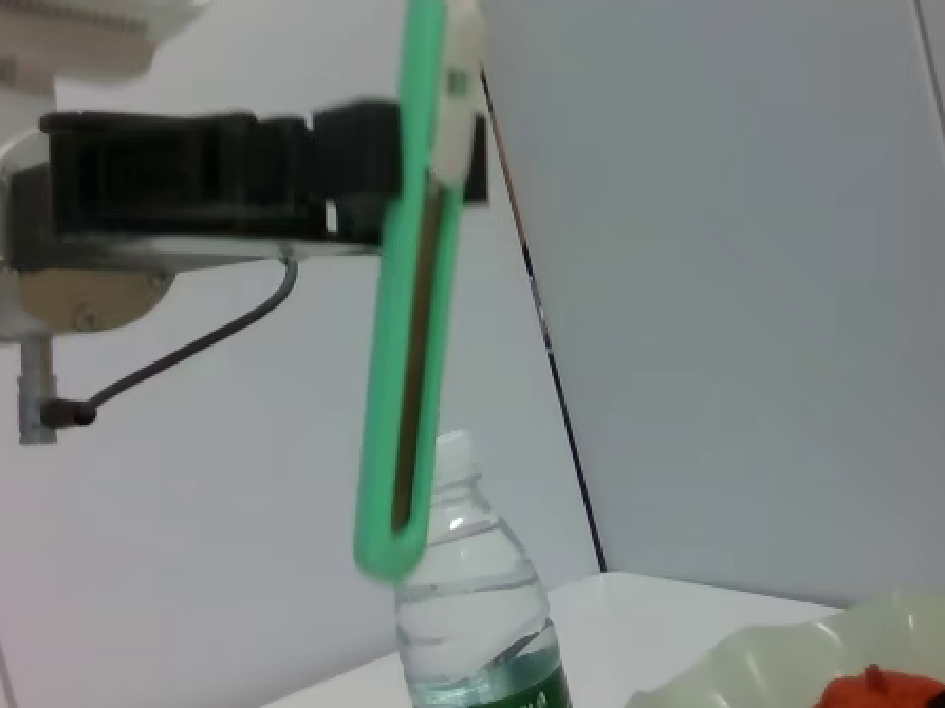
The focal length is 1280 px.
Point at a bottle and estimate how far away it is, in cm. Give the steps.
Location: (489, 683)
Edges: (400, 651), (548, 617)
Size in the image = √((548 - 400)² + (651 - 617)²) = 152 px
Actual size ≈ 5.8 cm
Distance = focal length × actual size / size in the image = 1280 × 5.8 / 152 = 48.8 cm
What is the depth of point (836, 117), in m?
0.666
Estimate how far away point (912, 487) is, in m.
0.683
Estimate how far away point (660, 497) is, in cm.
88.8
